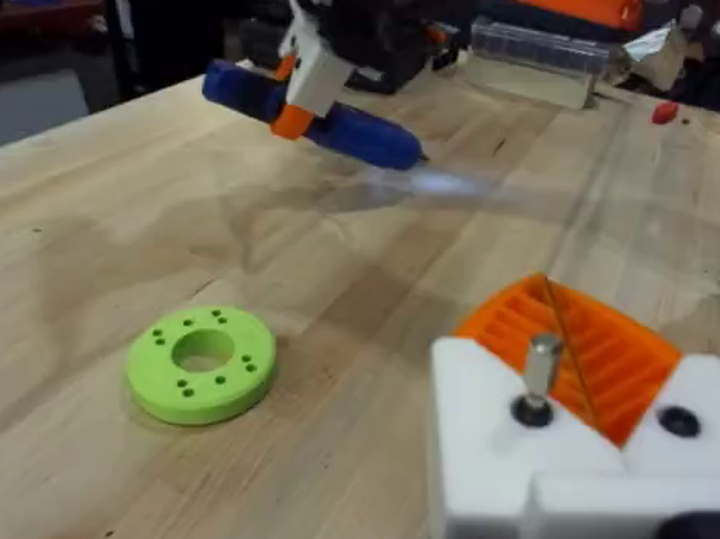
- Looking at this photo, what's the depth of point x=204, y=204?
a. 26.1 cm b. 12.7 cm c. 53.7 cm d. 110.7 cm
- c
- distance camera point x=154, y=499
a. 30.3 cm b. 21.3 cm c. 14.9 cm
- a
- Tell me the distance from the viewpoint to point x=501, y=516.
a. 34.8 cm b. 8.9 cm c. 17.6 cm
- b
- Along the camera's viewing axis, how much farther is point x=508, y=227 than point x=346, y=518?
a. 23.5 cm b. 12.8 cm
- a
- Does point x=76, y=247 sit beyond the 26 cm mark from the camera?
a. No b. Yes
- b
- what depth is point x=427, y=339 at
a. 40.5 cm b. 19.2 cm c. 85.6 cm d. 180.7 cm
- a
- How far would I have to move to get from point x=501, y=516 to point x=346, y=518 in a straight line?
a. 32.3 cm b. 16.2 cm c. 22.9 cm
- c
